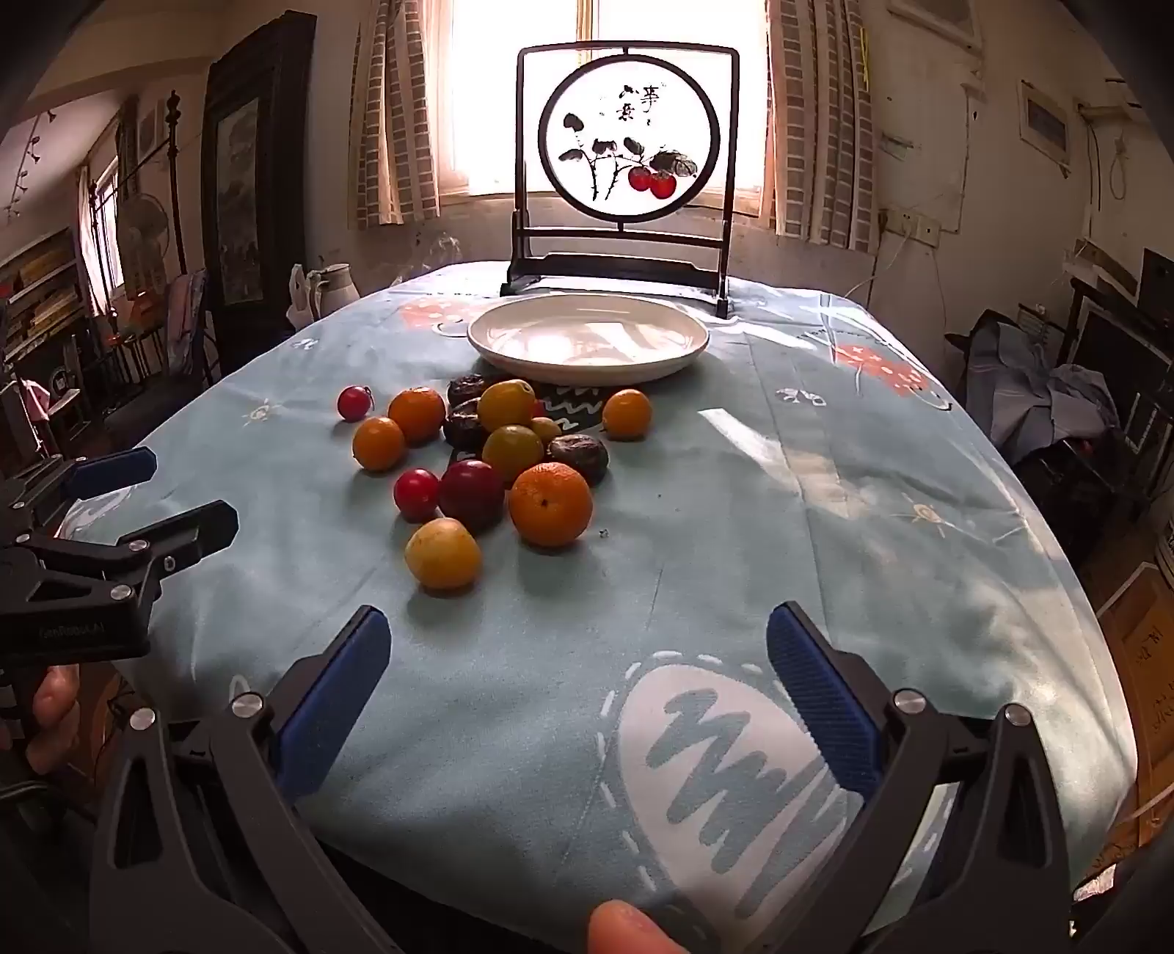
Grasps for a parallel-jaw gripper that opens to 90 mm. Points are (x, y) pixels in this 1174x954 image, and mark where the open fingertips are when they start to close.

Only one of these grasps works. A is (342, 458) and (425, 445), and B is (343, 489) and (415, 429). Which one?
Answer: A

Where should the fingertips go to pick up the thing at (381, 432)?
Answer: [[336, 464], [429, 445]]

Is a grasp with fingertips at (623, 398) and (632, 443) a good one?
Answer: Yes

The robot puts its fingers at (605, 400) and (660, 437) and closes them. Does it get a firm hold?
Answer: Yes

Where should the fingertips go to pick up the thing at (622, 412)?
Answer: [[588, 420], [665, 419]]

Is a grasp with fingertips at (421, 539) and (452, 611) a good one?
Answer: Yes

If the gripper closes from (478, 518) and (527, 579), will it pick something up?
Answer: No

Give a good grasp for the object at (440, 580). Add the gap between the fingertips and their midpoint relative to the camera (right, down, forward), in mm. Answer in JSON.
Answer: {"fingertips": [[373, 586], [519, 548]], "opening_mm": 79, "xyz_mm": [-69, 45, 219]}

